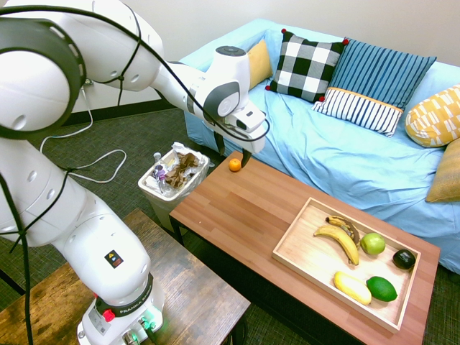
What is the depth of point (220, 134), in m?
0.874
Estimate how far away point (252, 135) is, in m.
0.750
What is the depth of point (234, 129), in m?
0.802
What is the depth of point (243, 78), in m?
0.669
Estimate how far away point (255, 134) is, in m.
0.753
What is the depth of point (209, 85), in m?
0.630
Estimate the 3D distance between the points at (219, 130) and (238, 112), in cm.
12.9
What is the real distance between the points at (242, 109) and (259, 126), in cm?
6.7
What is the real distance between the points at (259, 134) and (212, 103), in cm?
18.8
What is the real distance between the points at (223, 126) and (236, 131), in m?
0.047
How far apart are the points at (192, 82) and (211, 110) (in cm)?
8.1
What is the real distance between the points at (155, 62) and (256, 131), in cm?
38.4
